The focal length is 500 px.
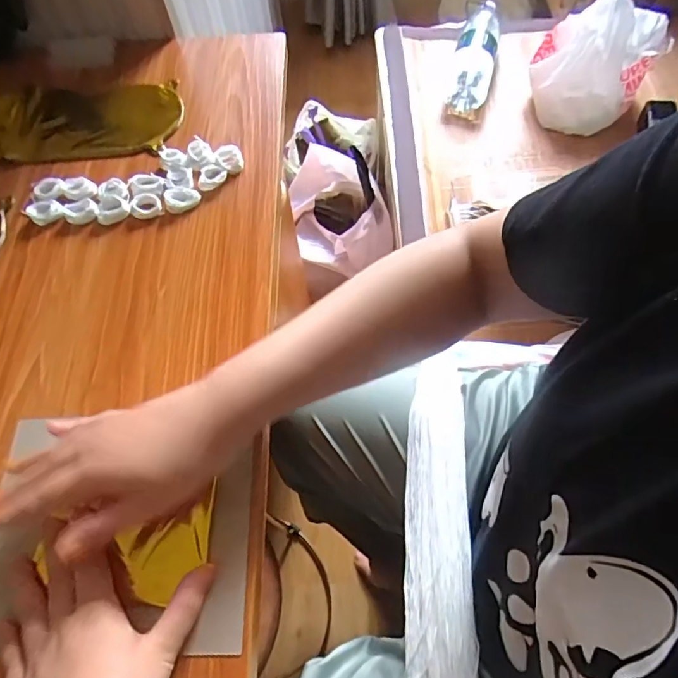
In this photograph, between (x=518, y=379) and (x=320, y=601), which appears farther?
(x=320, y=601)

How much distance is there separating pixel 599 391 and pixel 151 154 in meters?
0.483

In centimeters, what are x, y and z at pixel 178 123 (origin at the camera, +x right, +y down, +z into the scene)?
(-17.9, -24.1, 55.9)

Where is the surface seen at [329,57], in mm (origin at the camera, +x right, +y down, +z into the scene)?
(-37, -1057, 1879)

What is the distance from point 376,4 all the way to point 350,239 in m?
1.592

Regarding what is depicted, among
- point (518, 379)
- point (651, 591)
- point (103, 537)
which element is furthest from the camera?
point (518, 379)

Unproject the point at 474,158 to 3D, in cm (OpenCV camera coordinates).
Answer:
(26.1, -34.8, 96.9)

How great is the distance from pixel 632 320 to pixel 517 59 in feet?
3.417

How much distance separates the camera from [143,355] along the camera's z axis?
1.392 ft

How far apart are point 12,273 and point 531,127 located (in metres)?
0.907

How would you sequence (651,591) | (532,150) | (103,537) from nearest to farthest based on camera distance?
(651,591)
(103,537)
(532,150)

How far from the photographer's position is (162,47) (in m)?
0.641

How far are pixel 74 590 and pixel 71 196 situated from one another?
0.372 metres

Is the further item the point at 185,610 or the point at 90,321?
the point at 90,321

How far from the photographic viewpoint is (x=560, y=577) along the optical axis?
28.1 cm

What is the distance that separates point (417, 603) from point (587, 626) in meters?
0.245

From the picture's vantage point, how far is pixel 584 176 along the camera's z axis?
30.4cm

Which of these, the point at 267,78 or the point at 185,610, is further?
the point at 267,78

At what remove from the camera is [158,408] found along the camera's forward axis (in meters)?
0.341

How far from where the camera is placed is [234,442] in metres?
0.335

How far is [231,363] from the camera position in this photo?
34.6cm

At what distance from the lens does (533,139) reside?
0.962m

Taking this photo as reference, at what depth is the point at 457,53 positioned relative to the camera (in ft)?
3.301
